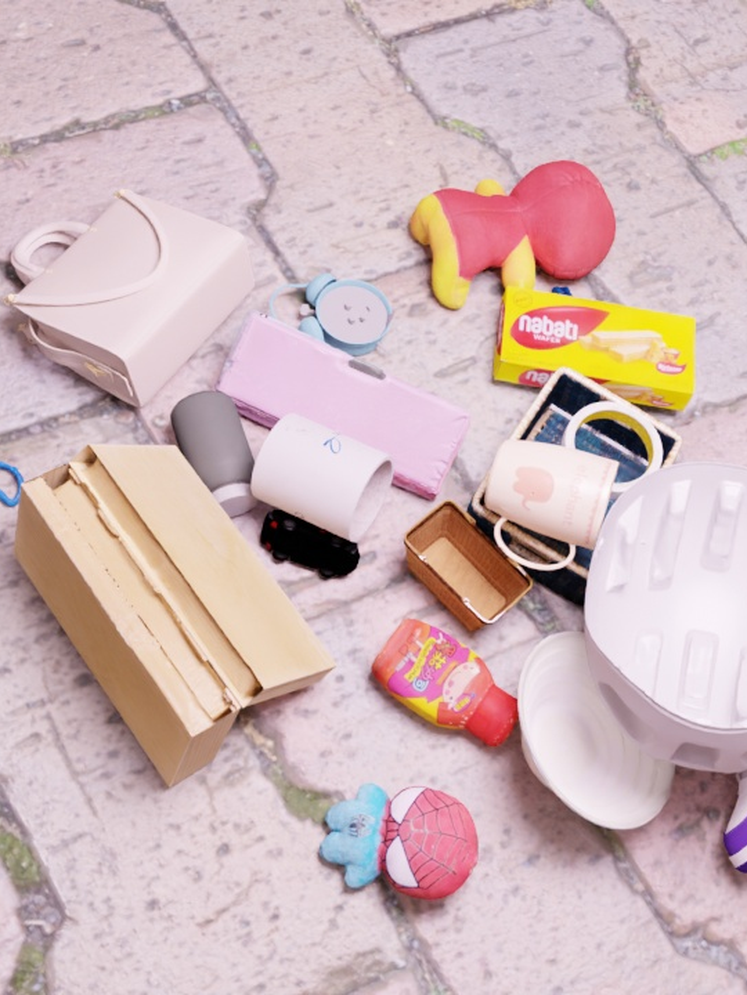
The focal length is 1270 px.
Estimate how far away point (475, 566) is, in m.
1.123
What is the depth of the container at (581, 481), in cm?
121.1
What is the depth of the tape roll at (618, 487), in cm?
118.3
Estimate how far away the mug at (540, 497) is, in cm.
111.6
